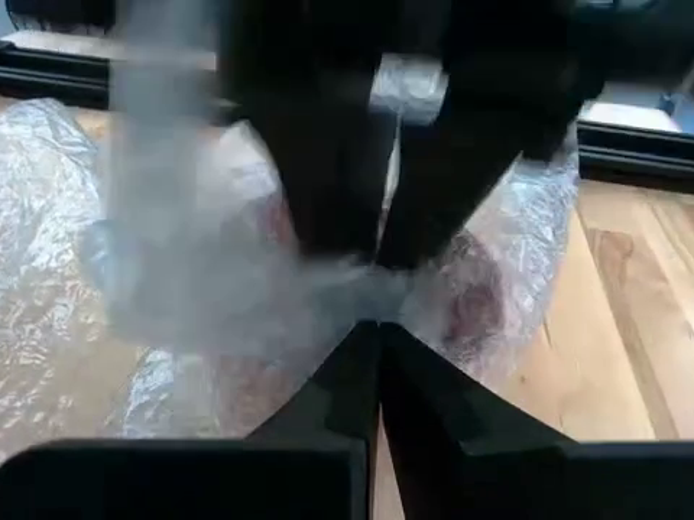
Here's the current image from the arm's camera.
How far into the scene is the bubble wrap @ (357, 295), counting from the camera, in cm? 12.3 centimetres
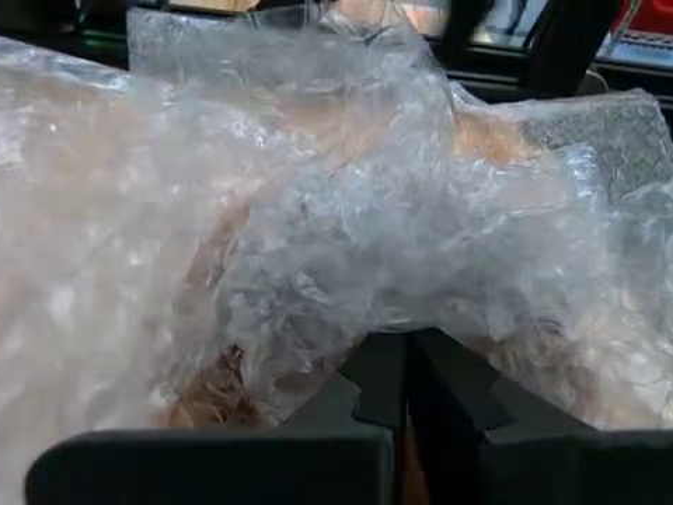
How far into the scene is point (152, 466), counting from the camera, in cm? 3.6 centimetres
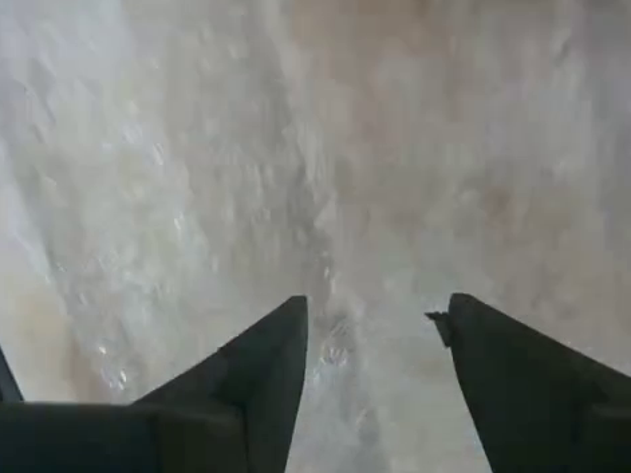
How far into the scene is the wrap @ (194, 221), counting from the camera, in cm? 15.9 centimetres
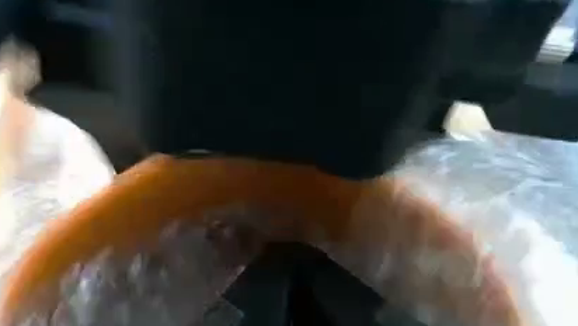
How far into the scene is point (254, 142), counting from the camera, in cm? 7.0 centimetres
